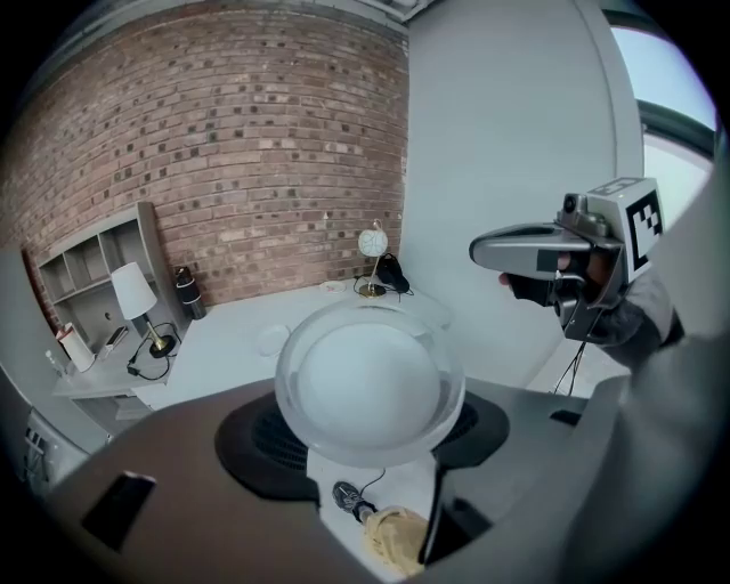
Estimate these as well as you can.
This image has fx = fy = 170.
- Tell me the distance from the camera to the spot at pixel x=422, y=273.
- roughly 102.6 centimeters
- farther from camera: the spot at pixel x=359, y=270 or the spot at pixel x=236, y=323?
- the spot at pixel x=359, y=270
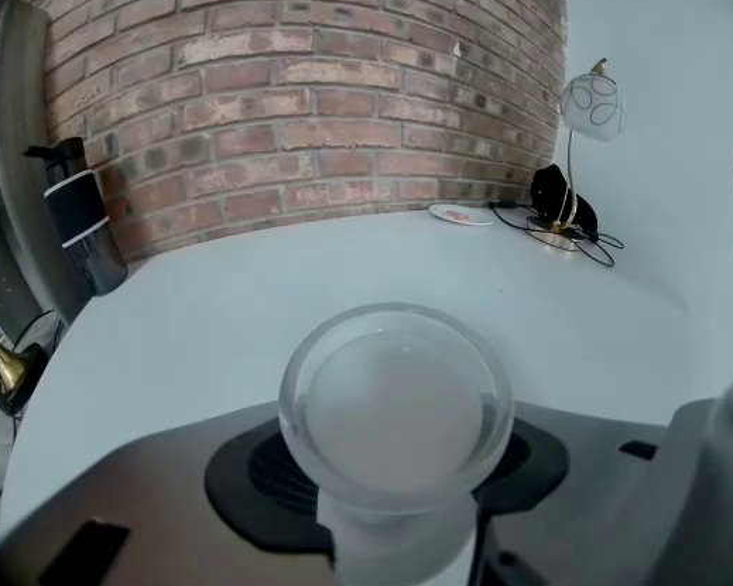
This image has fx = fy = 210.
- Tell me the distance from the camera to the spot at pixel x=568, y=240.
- roughly 32.9 centimeters
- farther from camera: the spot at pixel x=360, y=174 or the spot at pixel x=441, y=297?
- the spot at pixel x=360, y=174
